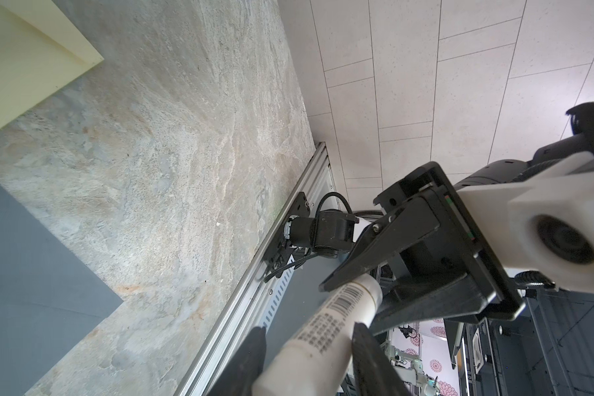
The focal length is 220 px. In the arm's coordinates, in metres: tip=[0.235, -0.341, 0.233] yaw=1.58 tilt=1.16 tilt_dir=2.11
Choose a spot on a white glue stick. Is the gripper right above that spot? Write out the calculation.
White glue stick: at (307, 370)
Going straight down, the gripper lands at: (303, 339)
Gap right in the image ≈ -0.019 m
Gap up in the image ≈ 0.002 m
Image right, in the arm's axes = (cos(yaw), sin(yaw)) = (cos(1.58), sin(1.58)) = (-0.009, 1.000)
Image up, in the arm's axes = (-sin(yaw), cos(yaw)) = (-1.000, -0.009)
Move = gap right × image right + gap up × image up = -0.019 × (-0.009, 1.000) + 0.002 × (-1.000, -0.009) = (-0.002, -0.019) m
Target = tip + move = (0.235, -0.341) + (-0.002, -0.019) = (0.233, -0.360) m
Distance to move = √((-0.002)² + (-0.019)²) = 0.019 m
Lined up (within 0.02 m)? 0.019 < 0.02, so yes
